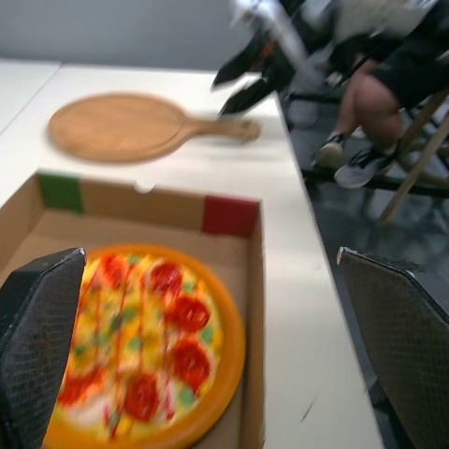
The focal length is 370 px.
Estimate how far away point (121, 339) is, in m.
0.256
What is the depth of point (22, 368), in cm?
6.3
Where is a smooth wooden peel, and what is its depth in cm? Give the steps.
Pixel: (111, 126)
Edges: (49, 128), (259, 128)
Size in pixels = 259 − 49 = 210 px
Physical size ≈ 28.2 cm
Depth = focal length × physical size ÷ size in pixels = 370 × 28.2 ÷ 210 = 49.7 cm
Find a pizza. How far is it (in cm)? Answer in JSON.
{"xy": [149, 340], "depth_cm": 25.5}
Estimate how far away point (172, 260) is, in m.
0.308
